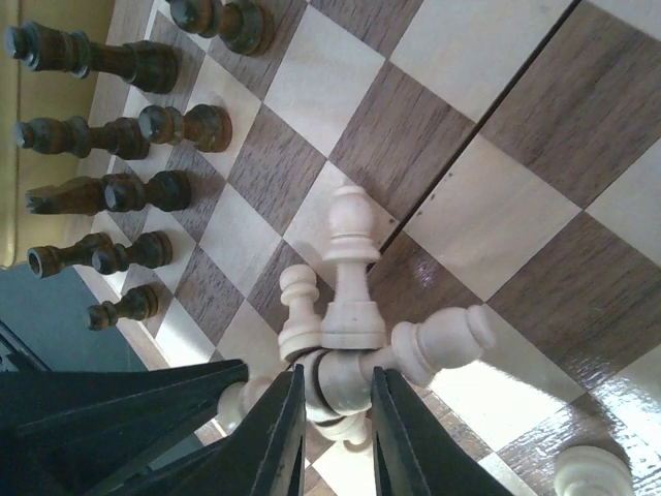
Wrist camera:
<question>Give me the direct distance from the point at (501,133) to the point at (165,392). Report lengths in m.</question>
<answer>0.107 m</answer>
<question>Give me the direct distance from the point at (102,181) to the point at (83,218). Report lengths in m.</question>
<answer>0.053 m</answer>
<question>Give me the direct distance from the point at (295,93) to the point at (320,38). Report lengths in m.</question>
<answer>0.016 m</answer>
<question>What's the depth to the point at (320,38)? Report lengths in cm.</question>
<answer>11.0 cm</answer>
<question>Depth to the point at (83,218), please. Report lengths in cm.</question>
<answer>20.4 cm</answer>
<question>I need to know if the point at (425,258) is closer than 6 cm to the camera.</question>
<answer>No</answer>
